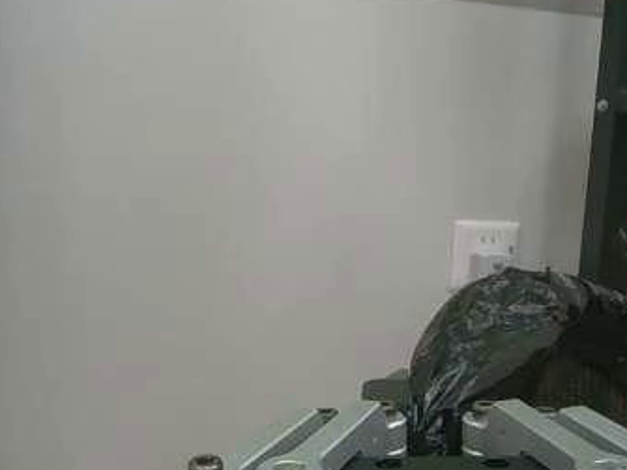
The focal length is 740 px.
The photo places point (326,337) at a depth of 87.0 cm.
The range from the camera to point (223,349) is 85.1 cm.
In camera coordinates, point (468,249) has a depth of 87.6 cm.
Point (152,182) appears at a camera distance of 81.1 cm.
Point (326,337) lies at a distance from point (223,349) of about 11.9 cm.
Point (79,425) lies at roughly 83.6 cm from the camera.
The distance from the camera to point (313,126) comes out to 83.1 cm.
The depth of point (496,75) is 86.0 cm.
